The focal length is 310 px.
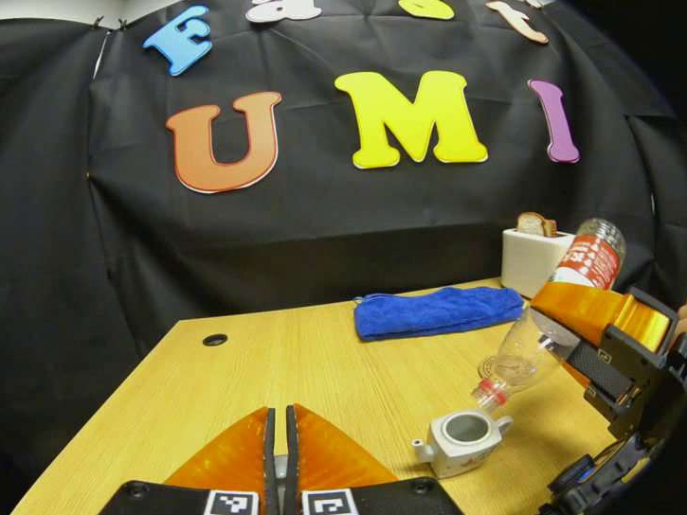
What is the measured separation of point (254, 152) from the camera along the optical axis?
0.647 m

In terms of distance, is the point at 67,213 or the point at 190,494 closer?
the point at 190,494

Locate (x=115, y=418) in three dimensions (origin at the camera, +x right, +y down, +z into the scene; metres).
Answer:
(-0.284, 0.236, 0.253)

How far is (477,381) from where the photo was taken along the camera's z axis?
1.155ft

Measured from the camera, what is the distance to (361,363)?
17.05 inches

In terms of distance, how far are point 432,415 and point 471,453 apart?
0.416ft

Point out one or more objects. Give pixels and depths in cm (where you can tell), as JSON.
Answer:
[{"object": "blue towel", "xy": [436, 311], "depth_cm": 54.0}, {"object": "table", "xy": [248, 383], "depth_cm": 37.6}, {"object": "open teapot", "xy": [462, 438]}, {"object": "water bottle", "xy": [529, 343]}]

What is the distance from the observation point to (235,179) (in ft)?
2.118

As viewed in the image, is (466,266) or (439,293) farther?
(466,266)

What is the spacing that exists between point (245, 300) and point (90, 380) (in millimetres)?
470

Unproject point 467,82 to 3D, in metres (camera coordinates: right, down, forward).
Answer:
(0.350, -0.514, 0.616)

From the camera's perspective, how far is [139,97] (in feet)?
1.934

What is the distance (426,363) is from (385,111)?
0.604m

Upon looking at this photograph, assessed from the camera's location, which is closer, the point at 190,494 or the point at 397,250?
the point at 190,494

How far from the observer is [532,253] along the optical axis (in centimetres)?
56.4

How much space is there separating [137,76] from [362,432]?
1069 millimetres

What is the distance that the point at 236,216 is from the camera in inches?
25.62

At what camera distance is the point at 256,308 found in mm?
701
